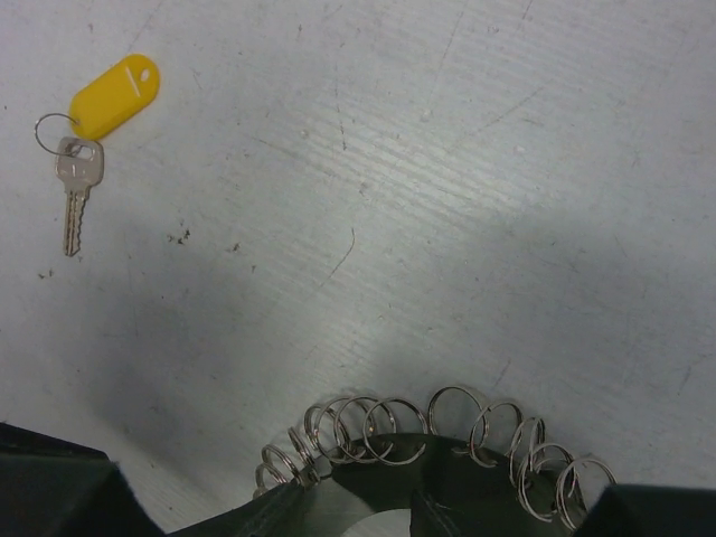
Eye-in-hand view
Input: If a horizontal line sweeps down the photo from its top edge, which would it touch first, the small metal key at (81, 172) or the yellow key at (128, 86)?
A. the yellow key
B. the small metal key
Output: A
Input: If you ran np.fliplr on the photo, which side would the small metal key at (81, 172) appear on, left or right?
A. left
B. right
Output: B
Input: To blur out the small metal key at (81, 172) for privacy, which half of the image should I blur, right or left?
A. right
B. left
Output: B
